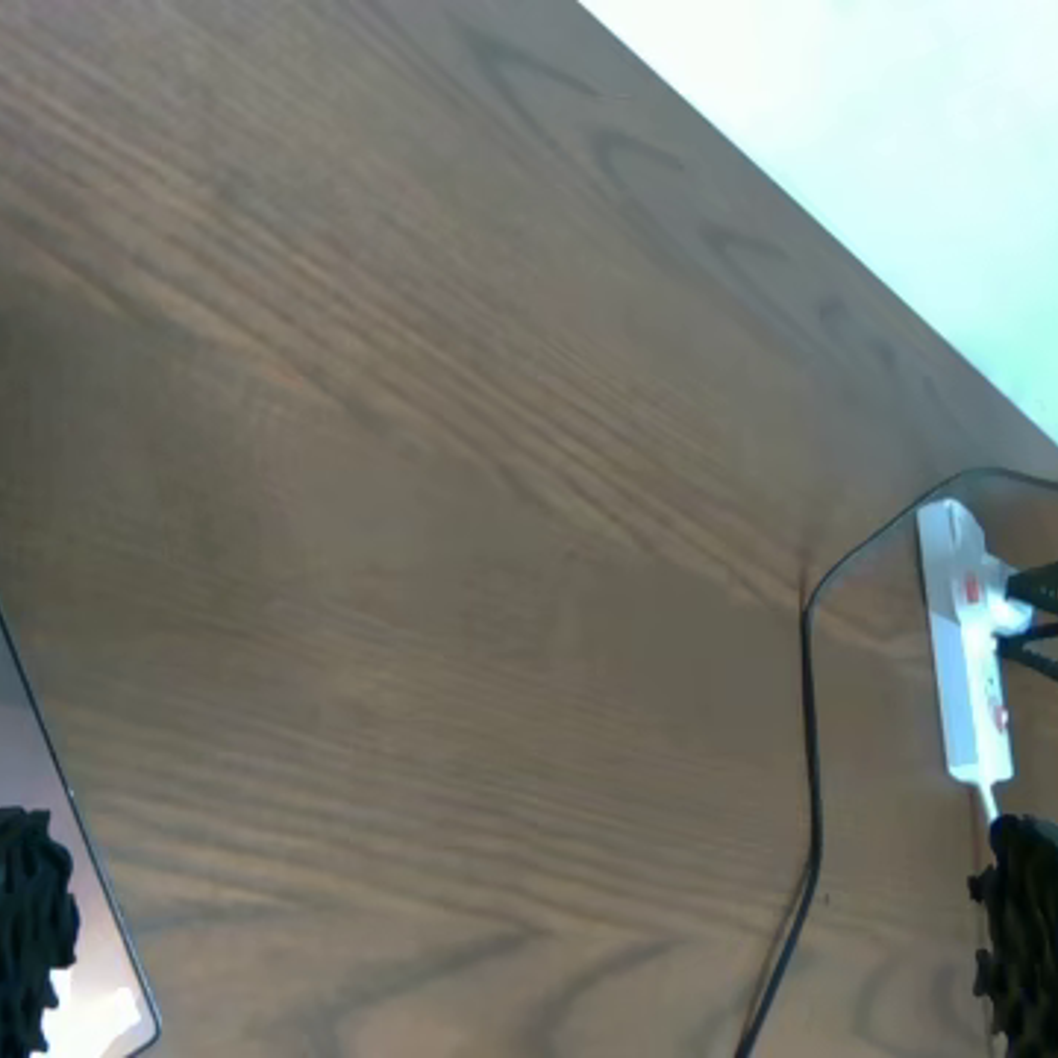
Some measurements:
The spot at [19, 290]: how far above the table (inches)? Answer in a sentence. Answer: It's 0.0 in up.
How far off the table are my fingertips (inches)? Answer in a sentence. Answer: I'd estimate 8.8 in.
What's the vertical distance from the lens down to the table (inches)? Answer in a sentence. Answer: It's 11.7 in up.
